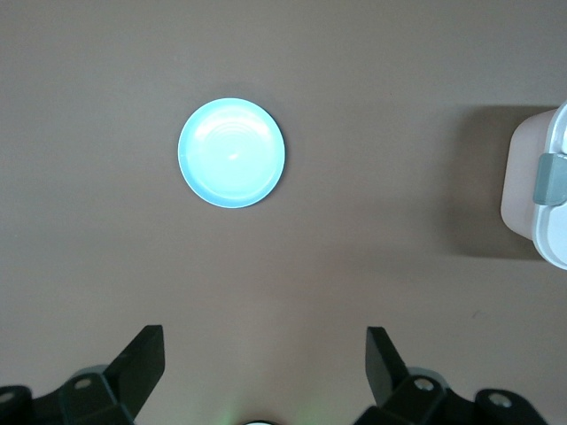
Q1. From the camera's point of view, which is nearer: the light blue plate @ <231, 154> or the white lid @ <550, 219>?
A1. Going with the white lid.

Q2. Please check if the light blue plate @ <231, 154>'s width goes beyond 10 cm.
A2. yep

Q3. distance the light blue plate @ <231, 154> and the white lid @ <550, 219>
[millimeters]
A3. 475 mm or so.

